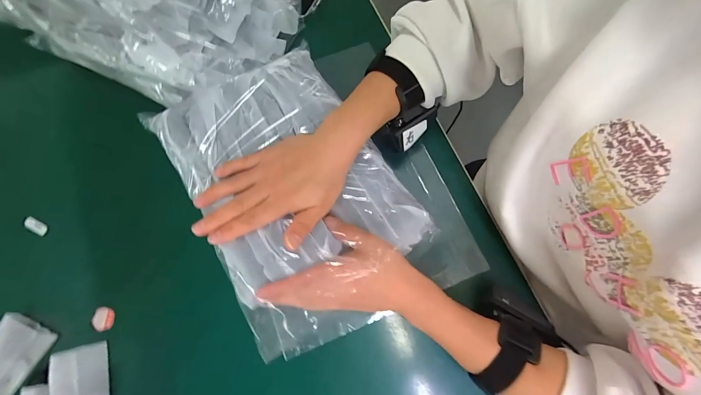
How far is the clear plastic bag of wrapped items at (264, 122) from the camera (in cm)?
33.2
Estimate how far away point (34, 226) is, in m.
0.366
